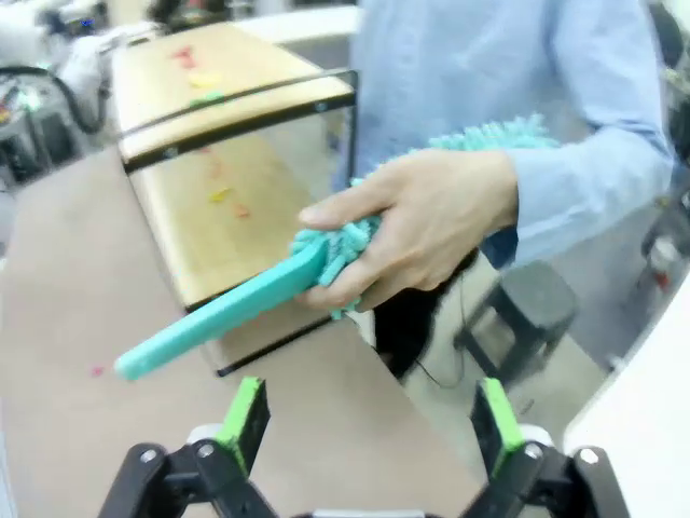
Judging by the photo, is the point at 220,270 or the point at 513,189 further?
the point at 220,270

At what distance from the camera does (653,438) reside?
1.207 ft

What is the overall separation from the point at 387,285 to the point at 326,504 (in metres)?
0.29

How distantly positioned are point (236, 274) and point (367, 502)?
0.30 m

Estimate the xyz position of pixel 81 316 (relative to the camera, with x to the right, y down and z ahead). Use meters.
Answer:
(-0.469, 0.087, 0.624)

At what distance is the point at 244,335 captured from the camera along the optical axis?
56.6 centimetres

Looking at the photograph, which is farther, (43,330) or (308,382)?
(43,330)

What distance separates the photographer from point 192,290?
1.358ft

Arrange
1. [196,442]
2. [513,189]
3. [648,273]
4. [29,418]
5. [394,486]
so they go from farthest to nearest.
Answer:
[648,273]
[29,418]
[394,486]
[513,189]
[196,442]

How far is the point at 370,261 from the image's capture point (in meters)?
0.25

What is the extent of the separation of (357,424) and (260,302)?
0.28 m

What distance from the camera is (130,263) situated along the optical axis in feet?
2.28

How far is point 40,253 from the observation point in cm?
76.7

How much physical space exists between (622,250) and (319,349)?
5.722 feet

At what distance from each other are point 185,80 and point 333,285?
31.3cm

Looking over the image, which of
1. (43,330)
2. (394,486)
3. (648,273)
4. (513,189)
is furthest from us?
(648,273)

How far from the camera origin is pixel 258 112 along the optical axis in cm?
31.1

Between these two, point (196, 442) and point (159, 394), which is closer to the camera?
point (196, 442)

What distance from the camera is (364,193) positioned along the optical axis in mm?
242

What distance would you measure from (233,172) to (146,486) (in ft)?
1.74

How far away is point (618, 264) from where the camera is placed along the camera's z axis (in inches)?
58.99

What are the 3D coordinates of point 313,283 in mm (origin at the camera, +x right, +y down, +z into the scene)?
(-15, 9, 272)

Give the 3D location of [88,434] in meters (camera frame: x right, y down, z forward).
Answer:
(-0.368, 0.246, 0.475)
